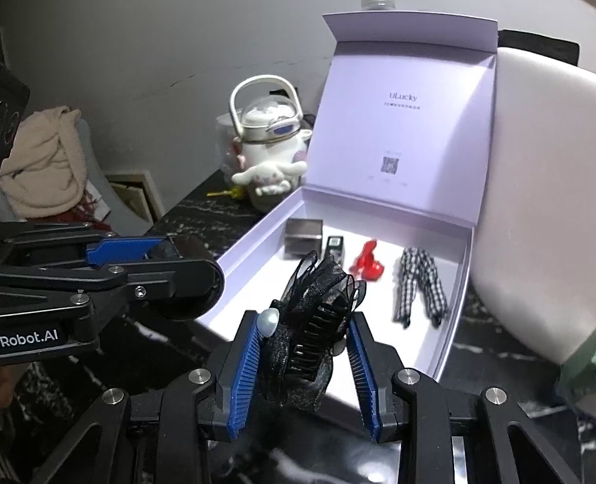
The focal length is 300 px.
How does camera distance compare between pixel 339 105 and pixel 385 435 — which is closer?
pixel 385 435

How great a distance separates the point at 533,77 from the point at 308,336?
0.247 metres

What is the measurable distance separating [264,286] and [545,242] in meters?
0.289

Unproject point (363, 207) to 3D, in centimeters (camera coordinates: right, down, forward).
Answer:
(7.8, -4.1, 34.6)

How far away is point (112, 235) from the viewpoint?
5.48 inches

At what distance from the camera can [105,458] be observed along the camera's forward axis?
4.3 centimetres

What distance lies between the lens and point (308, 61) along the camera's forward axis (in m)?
0.518

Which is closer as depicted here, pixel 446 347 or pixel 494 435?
pixel 494 435

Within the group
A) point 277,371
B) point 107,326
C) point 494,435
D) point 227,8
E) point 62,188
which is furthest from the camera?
point 62,188

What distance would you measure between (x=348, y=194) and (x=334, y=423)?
0.252 meters

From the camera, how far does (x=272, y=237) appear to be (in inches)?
13.94

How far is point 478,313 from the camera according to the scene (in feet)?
0.863

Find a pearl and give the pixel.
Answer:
(268, 323)

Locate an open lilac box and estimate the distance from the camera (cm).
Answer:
(454, 322), 20.5 cm

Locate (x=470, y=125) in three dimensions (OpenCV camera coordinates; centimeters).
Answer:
(19.2, -13.0, 27.4)

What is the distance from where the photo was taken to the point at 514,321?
228mm

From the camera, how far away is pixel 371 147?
334 mm

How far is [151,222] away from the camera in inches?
40.49

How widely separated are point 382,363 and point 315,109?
1.919 feet
